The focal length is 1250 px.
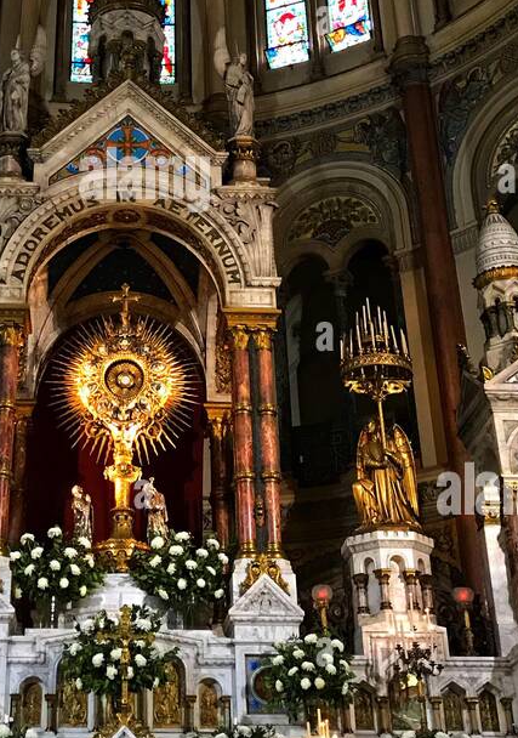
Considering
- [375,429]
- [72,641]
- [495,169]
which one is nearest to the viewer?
[72,641]

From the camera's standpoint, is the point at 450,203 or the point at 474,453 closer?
the point at 474,453

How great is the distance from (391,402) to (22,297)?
23.0ft

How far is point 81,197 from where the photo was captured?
58.3 ft

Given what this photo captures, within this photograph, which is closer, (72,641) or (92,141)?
(72,641)

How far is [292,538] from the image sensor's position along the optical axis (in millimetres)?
20415

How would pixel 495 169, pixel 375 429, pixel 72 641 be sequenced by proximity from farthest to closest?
pixel 495 169
pixel 375 429
pixel 72 641

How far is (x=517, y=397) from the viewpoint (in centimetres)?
1543

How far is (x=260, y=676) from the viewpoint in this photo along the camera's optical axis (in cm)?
1318

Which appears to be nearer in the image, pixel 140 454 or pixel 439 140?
pixel 140 454

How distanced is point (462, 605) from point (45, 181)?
813 centimetres

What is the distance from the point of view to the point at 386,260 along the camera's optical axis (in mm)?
21805

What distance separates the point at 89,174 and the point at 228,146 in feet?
9.14

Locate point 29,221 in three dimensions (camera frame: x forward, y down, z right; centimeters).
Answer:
(1747, -208, -325)

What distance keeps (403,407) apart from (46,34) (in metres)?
9.42

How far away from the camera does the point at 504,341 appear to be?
16234 mm

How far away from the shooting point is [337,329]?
73.5 ft

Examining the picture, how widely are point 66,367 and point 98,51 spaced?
535 centimetres

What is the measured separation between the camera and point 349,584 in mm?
16509

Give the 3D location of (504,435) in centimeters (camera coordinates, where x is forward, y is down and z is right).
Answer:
(1533, 75, 288)

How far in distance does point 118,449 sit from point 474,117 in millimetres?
8794

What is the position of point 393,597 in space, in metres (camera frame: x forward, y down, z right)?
(15.21, 2.64, 1.55)

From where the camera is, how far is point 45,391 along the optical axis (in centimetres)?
1835
